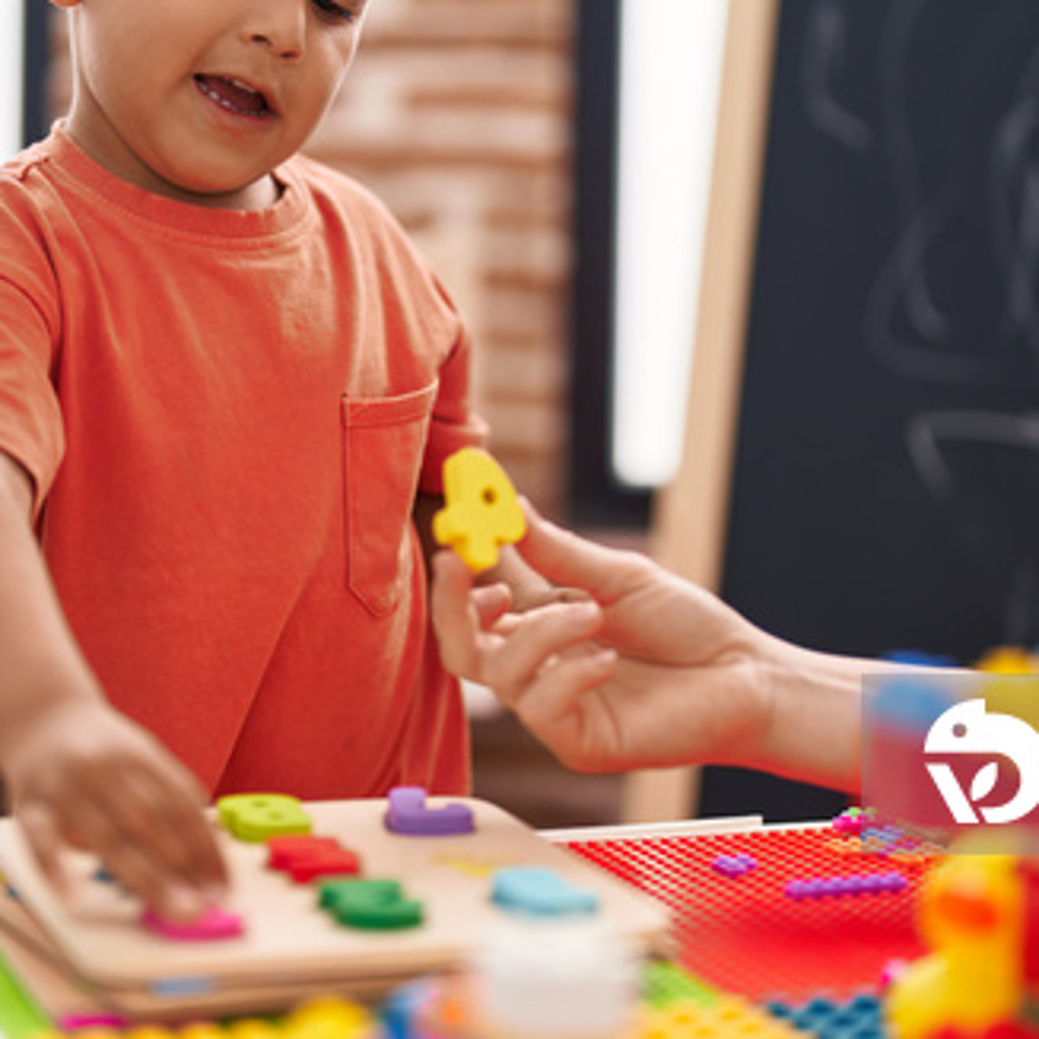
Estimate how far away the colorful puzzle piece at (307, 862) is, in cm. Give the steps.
Endpoints: (265, 862), (359, 858)
Actual span ≈ 3.3 cm
Span in the image = √((359 - 265)² + (862 - 858)²) = 94 px
Focal length ≈ 2030 px
Depth = focal length × actual span / span in the image = 2030 × 3.3 / 94 = 71.3 cm
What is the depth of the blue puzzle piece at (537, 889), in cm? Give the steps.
Endpoints: (489, 888), (599, 898)
Actual span ≈ 3.7 cm
Span in the image = √((599 - 489)² + (898 - 888)²) = 110 px
Depth = focal length × actual span / span in the image = 2030 × 3.7 / 110 = 68.3 cm
